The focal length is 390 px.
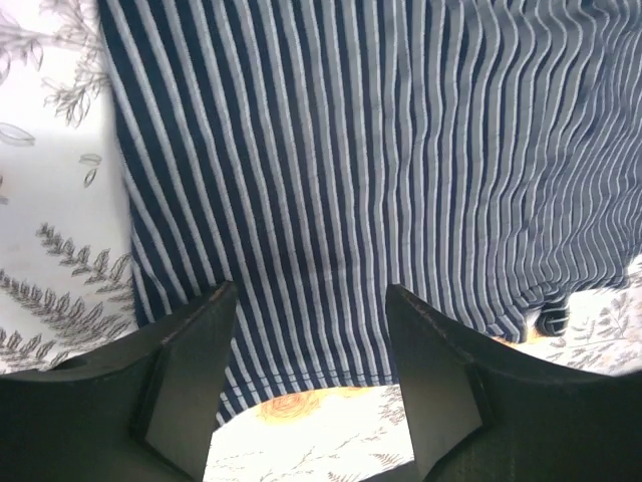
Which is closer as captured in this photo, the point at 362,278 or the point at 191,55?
the point at 191,55

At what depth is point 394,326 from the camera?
133 mm

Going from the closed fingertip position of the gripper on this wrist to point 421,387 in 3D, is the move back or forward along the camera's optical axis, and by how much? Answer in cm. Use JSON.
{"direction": "back", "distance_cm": 4.9}

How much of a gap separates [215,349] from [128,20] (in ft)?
0.305

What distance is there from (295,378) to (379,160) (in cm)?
10.6

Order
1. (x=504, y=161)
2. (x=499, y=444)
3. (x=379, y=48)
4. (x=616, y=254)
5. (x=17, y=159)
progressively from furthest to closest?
(x=616, y=254)
(x=504, y=161)
(x=379, y=48)
(x=17, y=159)
(x=499, y=444)

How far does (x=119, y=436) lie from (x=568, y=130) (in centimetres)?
20.0

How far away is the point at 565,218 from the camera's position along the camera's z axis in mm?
204

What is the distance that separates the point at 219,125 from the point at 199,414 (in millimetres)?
83

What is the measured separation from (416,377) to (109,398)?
75 millimetres

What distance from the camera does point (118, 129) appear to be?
0.357ft

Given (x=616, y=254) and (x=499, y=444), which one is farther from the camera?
(x=616, y=254)

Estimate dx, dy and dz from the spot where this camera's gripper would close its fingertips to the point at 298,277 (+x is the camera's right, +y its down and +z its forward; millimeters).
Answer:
(-5, -5, 9)

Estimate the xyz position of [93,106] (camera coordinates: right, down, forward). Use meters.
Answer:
(-0.058, -0.037, 0.104)

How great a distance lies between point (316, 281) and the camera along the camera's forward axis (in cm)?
16.3

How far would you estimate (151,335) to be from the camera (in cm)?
9.2

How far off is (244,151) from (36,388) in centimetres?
9.4

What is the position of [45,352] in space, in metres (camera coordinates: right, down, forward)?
(-0.093, 0.038, 0.135)

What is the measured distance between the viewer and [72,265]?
123 mm

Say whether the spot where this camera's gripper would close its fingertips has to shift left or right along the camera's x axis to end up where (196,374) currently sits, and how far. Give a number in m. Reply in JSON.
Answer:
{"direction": "left", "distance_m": 0.029}

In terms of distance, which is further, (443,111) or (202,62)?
(443,111)

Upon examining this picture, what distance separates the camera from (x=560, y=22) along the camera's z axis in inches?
5.66

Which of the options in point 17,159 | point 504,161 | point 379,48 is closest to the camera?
point 17,159

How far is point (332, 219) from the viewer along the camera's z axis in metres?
0.151

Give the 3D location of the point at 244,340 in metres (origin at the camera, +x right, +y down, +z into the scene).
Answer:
(-0.029, 0.040, 0.165)

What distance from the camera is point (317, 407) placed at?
8.43 inches

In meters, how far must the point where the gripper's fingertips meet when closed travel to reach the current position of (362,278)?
0.031
